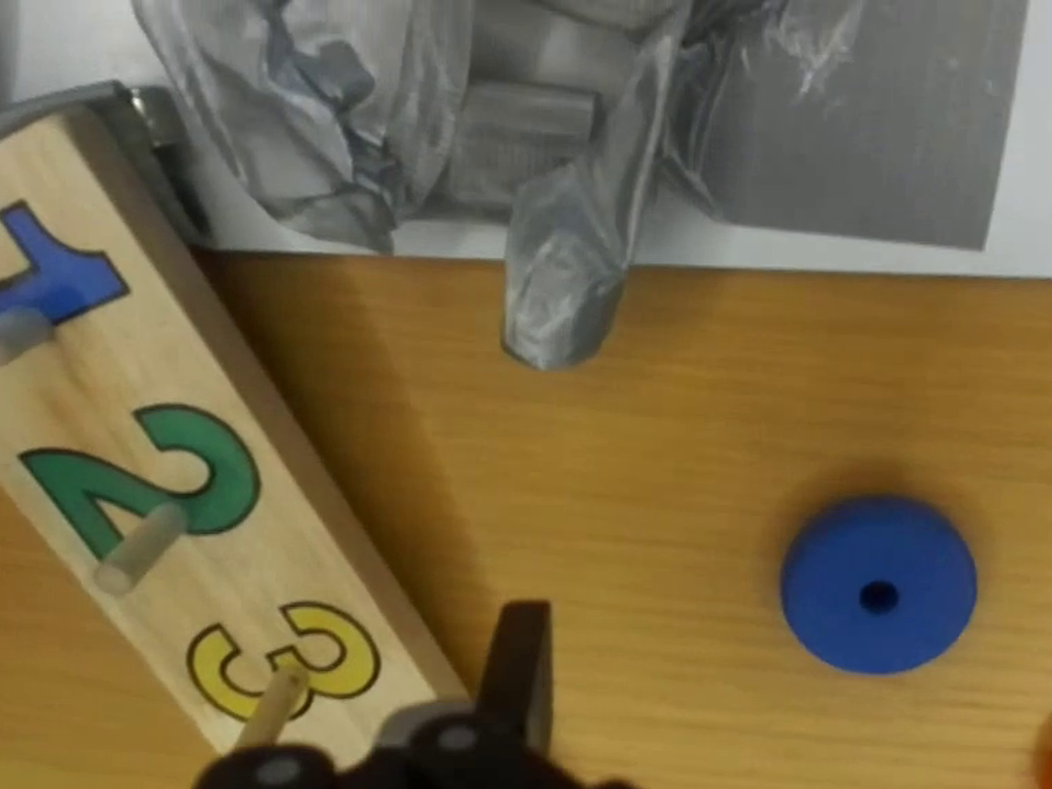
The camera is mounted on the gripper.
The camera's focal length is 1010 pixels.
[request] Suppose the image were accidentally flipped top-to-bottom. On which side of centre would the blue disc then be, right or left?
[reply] right
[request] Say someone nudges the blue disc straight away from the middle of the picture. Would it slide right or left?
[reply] right
